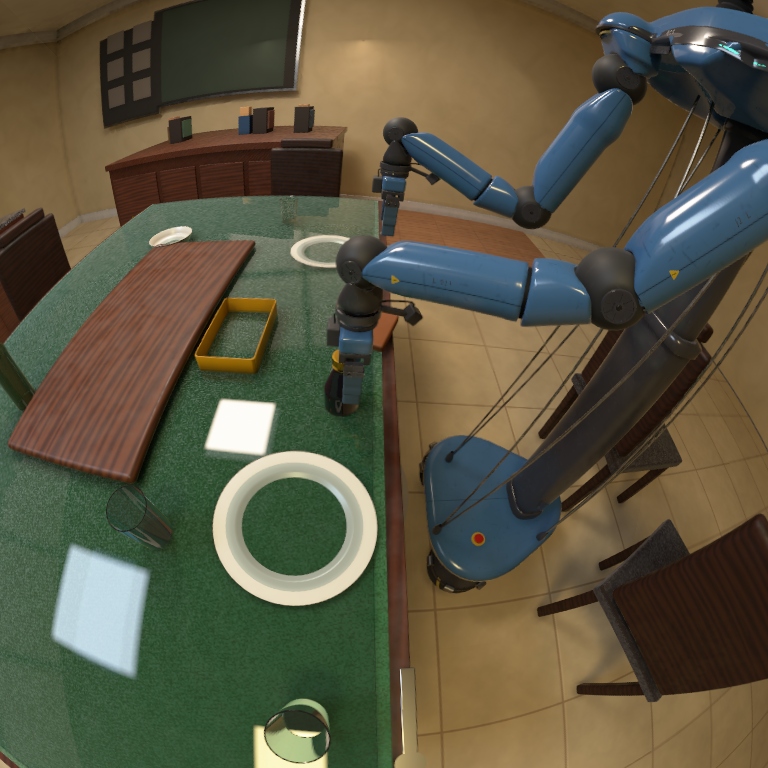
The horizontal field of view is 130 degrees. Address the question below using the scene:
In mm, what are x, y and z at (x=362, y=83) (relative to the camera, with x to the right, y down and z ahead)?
(-227, -3168, 2586)

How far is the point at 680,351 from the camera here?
474mm

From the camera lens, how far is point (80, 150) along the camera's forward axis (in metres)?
2.46

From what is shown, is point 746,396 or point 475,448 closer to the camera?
point 475,448

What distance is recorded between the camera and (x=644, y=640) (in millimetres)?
543

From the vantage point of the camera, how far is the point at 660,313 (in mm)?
512

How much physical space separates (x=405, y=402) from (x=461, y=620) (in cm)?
105.8

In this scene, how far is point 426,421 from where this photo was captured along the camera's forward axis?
164.7cm

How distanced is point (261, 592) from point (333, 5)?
4.39m

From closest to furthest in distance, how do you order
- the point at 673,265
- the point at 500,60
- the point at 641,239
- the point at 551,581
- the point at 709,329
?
the point at 673,265, the point at 641,239, the point at 709,329, the point at 551,581, the point at 500,60

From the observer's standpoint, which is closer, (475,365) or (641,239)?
(641,239)

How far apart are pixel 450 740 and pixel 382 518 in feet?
3.48

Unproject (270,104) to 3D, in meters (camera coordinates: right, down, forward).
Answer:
(-1.241, -3.056, 2.678)

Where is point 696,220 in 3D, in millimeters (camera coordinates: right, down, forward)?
(301, -157, 200)

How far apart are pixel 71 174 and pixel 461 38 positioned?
531.0cm

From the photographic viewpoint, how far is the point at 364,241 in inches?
16.02

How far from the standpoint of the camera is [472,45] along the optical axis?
220.0cm

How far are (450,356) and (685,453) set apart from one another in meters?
1.87

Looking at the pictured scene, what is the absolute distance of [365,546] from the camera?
468 mm

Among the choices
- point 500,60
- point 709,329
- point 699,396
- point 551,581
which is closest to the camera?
point 709,329

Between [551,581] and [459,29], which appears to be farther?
[459,29]

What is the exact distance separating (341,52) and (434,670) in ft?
15.40

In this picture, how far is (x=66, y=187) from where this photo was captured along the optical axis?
106.09 inches
